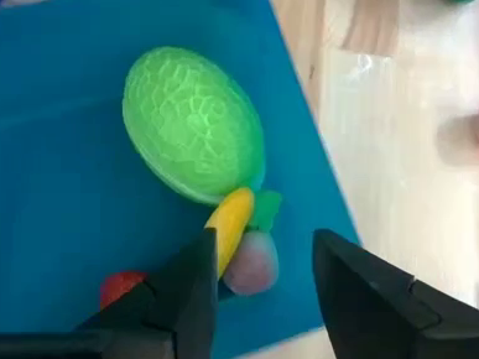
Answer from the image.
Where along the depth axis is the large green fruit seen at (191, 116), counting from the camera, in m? Relative to the camera, the large green fruit seen at (191, 116) sits at a depth of 0.147 m.
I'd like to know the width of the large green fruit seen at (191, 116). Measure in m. The large green fruit seen at (191, 116) is approximately 0.047 m in width.
